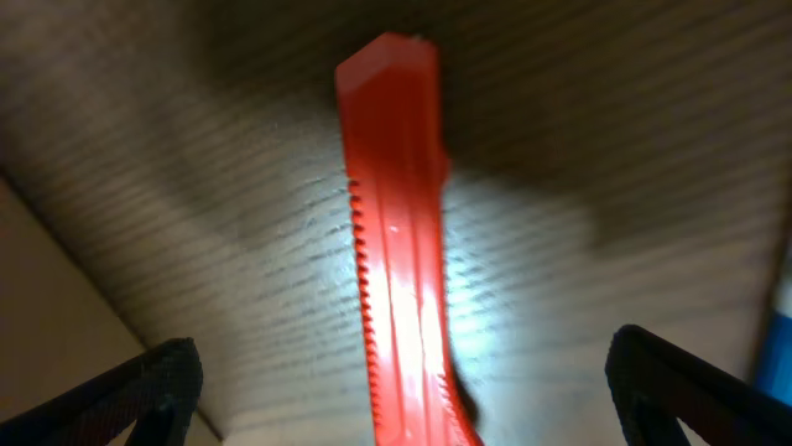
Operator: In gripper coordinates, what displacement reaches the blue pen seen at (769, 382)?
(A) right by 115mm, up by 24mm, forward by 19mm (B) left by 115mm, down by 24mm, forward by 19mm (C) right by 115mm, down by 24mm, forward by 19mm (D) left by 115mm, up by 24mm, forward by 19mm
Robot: (C)
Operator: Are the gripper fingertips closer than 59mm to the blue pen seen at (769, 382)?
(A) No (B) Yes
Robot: (A)
